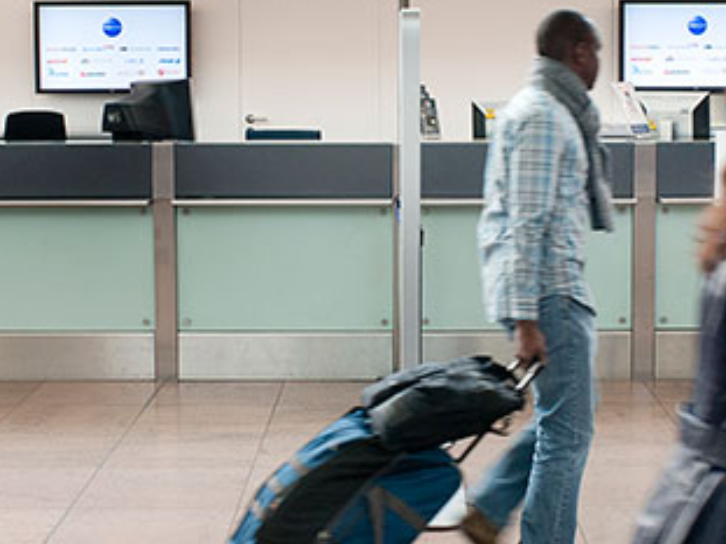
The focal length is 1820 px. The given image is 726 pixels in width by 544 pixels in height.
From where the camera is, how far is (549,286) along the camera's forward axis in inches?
186

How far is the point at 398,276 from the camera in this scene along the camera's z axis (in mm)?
8946

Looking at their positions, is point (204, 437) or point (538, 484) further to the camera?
point (204, 437)

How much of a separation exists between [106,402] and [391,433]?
422cm

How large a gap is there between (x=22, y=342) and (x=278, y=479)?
187 inches

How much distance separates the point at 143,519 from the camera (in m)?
6.06

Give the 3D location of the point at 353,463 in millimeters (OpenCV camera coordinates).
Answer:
(-23, 471, 4457)

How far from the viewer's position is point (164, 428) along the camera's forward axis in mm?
7746

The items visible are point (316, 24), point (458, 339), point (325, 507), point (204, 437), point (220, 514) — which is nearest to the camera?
point (325, 507)

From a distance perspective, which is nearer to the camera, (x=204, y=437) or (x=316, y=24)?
(x=204, y=437)

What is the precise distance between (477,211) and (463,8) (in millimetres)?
3195

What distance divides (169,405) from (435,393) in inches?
161

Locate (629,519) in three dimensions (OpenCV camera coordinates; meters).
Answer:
(0.88, 0.82, 6.00)

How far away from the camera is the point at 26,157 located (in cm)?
895

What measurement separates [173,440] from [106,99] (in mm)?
5049

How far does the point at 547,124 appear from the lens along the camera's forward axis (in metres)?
4.71

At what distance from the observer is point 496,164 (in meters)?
4.86

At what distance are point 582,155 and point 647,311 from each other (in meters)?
4.33

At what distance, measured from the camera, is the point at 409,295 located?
266 inches

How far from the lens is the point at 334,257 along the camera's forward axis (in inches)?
353

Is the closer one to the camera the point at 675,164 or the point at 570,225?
the point at 570,225

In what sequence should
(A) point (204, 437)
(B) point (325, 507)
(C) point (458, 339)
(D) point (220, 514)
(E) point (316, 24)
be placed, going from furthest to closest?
(E) point (316, 24), (C) point (458, 339), (A) point (204, 437), (D) point (220, 514), (B) point (325, 507)

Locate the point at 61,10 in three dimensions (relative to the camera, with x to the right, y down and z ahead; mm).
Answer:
(-1979, -1717, 11956)
